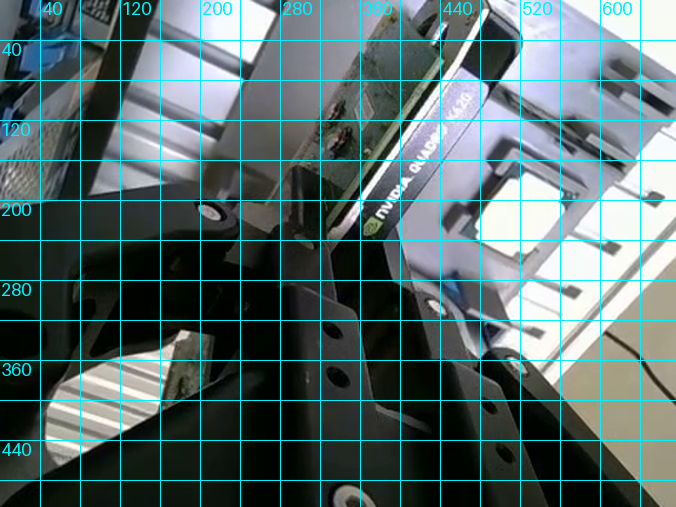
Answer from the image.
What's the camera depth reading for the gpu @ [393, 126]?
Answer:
12.9 centimeters
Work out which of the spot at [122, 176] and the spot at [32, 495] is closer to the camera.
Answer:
The spot at [32, 495]
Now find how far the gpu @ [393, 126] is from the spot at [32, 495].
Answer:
9.8 centimeters
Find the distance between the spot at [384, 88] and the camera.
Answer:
13.8 centimeters
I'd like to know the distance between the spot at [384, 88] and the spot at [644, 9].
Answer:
24.8 centimeters
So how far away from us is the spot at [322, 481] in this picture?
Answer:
6.4 centimeters
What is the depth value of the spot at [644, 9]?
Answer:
31.5 centimeters
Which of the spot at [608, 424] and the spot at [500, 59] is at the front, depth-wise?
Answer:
The spot at [500, 59]
